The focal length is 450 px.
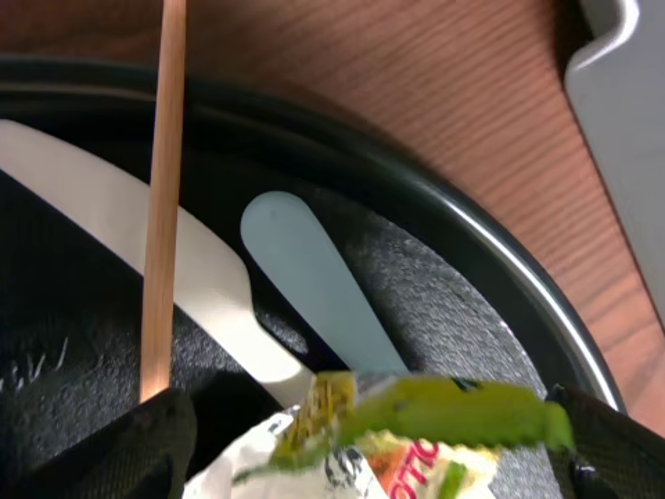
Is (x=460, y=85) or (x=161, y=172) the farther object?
(x=460, y=85)

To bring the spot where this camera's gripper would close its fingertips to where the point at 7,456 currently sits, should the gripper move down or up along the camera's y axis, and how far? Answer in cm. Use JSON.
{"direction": "down", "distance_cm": 2.3}

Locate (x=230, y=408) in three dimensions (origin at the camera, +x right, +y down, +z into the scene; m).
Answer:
(-0.030, 0.048, 0.137)

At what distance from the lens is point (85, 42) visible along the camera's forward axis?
0.129m

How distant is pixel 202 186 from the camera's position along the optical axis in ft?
0.427

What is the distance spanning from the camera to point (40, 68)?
11.6 cm

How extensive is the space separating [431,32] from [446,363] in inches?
4.32

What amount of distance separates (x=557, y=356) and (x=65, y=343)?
0.495ft

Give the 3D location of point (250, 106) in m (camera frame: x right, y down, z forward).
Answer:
(-0.021, -0.037, 0.118)

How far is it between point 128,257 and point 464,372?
0.364ft

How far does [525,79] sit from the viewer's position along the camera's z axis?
15.1cm

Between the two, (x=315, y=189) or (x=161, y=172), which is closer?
(x=161, y=172)

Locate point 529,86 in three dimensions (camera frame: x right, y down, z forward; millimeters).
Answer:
(69, -57, 151)

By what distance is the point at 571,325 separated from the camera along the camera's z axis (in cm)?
13.9

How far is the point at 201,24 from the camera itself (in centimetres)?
13.3

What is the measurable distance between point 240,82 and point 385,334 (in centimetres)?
8.8

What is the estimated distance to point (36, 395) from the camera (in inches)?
5.11

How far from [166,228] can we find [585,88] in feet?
0.461

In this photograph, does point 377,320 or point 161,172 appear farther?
point 377,320

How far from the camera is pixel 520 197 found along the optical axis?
15.4cm

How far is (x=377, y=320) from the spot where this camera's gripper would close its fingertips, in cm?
4.6

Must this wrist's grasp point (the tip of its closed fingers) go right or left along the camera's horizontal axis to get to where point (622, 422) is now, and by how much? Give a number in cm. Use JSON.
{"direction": "right", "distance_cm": 4.1}

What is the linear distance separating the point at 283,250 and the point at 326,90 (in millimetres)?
52

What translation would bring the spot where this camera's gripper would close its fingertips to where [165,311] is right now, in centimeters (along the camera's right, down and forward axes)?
(-4.9, -1.8, 2.3)

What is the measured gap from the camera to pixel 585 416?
0.076 m
